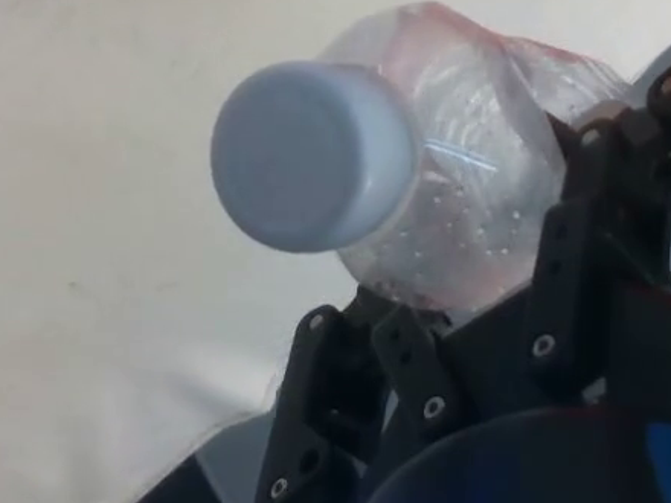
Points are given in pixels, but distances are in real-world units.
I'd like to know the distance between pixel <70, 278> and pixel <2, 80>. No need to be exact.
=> approx. 7 inches
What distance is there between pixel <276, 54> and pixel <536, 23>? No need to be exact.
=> approx. 8 inches
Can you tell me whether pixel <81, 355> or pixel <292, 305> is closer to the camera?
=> pixel <81, 355>
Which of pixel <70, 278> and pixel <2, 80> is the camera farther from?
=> pixel <70, 278>
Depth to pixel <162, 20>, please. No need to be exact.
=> approx. 15 inches
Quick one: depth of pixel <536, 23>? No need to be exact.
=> approx. 23 inches
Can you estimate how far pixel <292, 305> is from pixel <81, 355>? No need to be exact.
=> approx. 7 inches
